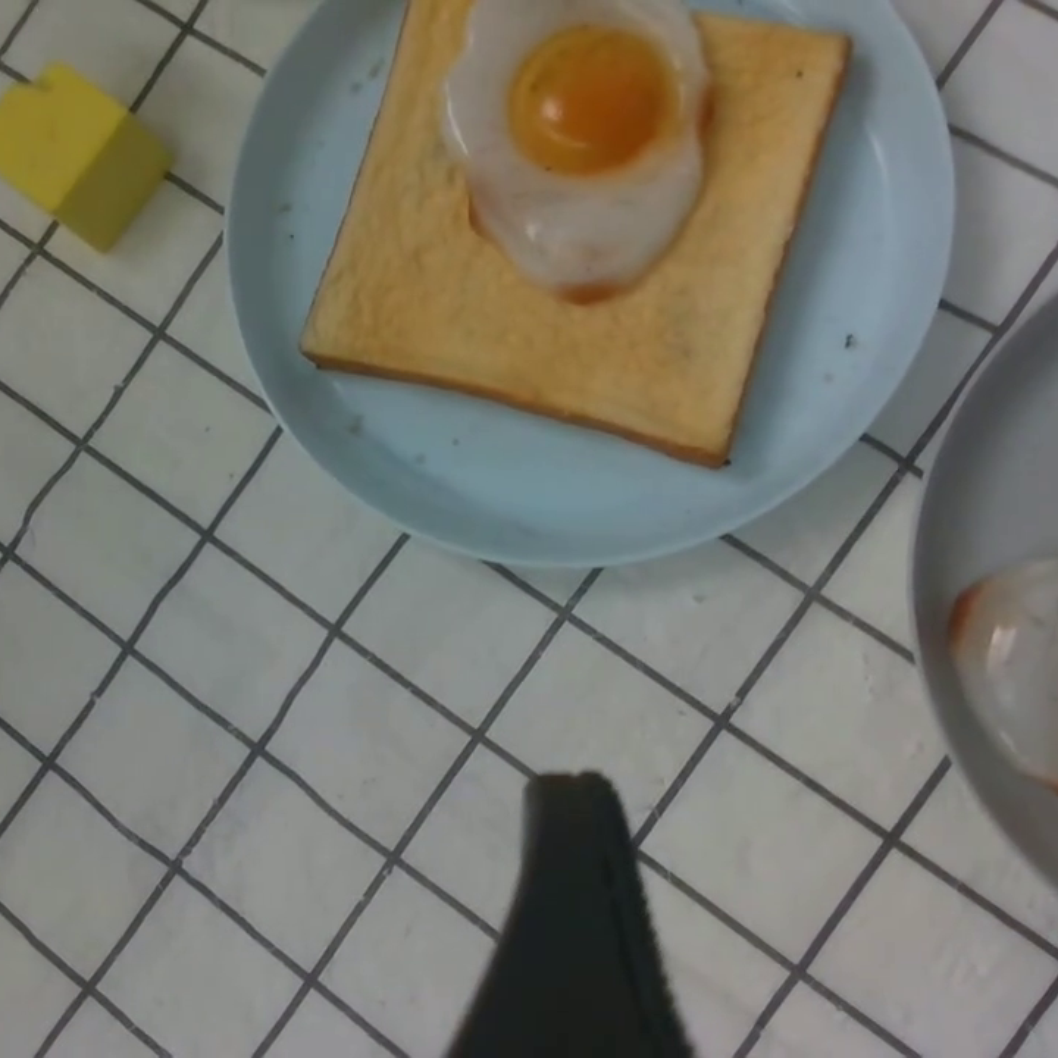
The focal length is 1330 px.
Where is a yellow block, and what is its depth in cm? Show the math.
Location: (62, 141)
Edge pixels: (34, 201), (112, 99)
Apparent span = √((112 − 34)² + (201 − 99)²) = 128 px
Physical span ≈ 3.5 cm
Depth = focal length × physical span ÷ apparent span = 1330 × 3.5 ÷ 128 = 36.4 cm
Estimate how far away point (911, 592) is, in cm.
32.0
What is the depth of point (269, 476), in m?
0.38
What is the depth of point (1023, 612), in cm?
32.2
